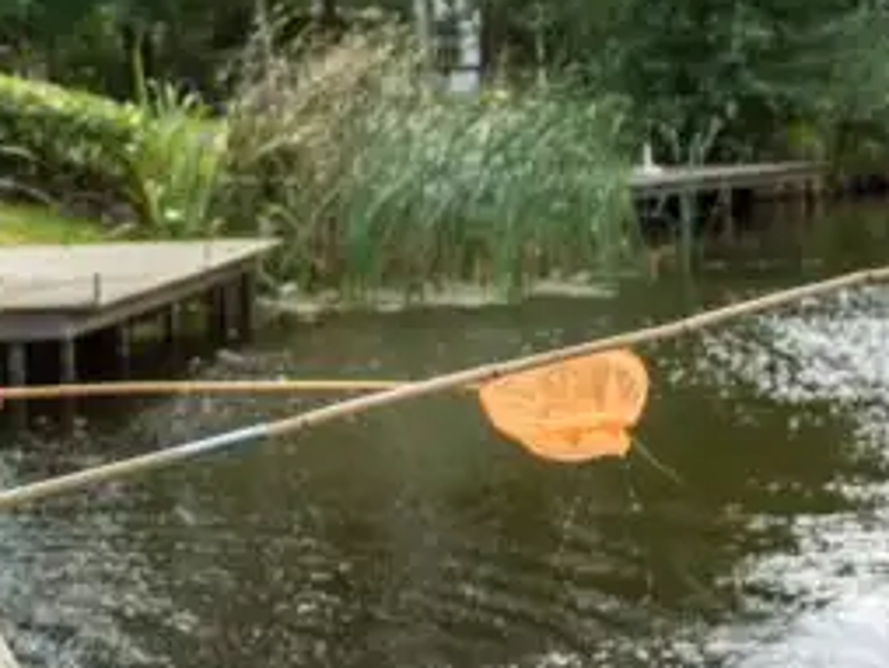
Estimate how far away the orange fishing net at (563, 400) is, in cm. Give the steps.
Endpoints: (482, 413), (649, 375)
Actual span ≈ 22.6 cm
Span in the image = √((649 − 482)² + (413 − 375)²) = 171 px
Focal length ≈ 2170 px
Distance from the camera = focal length × actual span / span in the image = 2170 × 22.6 / 171 = 286.8 cm
